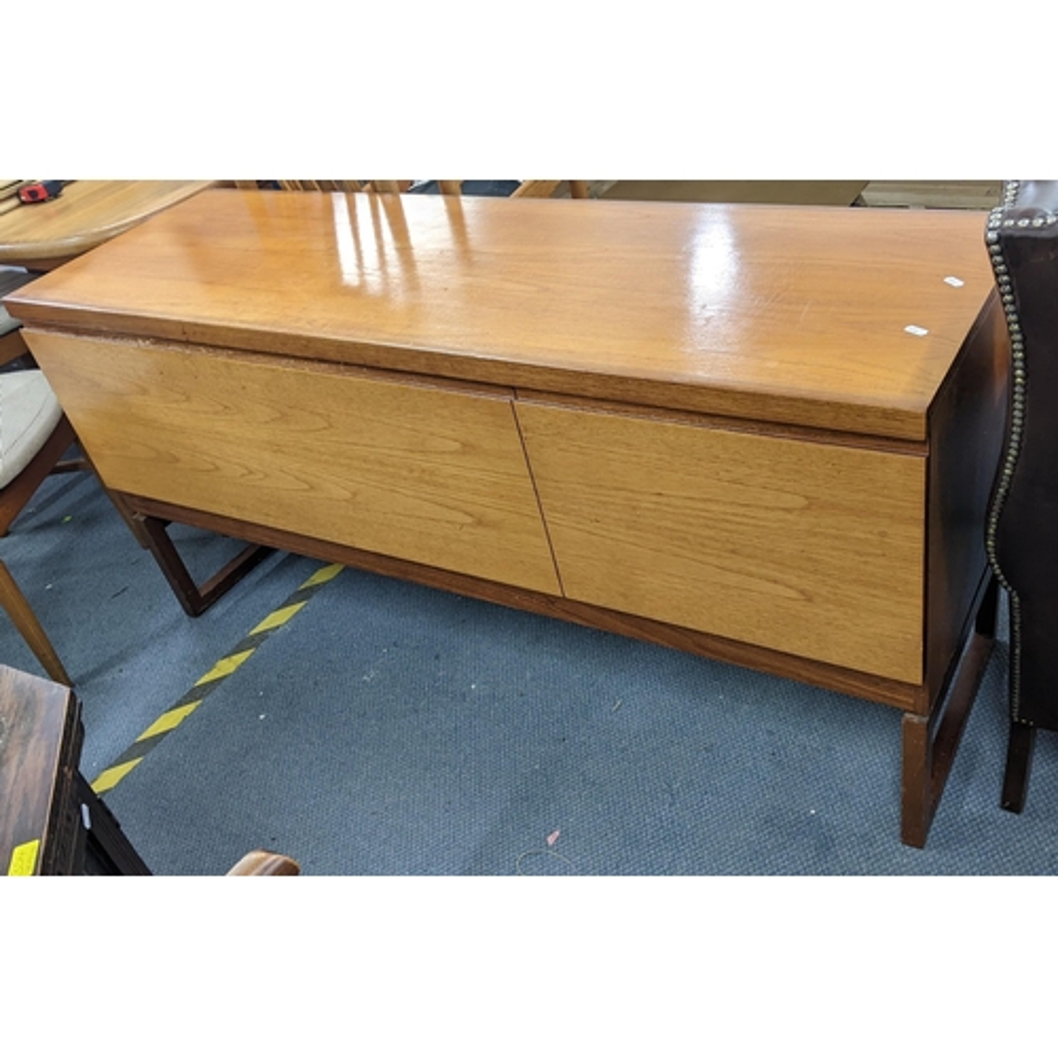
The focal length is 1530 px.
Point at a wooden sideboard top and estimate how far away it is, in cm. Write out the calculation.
Position in the image: (557, 299)
Edge pixels: (7, 299), (972, 316)
Size in the image = sqrt((972 - 7)**2 + (316 - 299)**2) = 965 px
Physical size ~ 135.6 cm
Distance from the camera = focal length * physical size / size in the image = 1530 * 135.6 / 965 = 215.0 cm
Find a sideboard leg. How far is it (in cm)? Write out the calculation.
Position in the image: (942, 728)
Edge pixels: (902, 841), (995, 582)
Size in the image = sqrt((995 - 902)**2 + (841 - 582)**2) = 275 px
Physical size ~ 40.1 cm
Distance from the camera = focal length * physical size / size in the image = 1530 * 40.1 / 275 = 223.1 cm
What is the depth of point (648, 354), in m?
1.970
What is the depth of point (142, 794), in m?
2.629
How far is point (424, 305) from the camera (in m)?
2.215
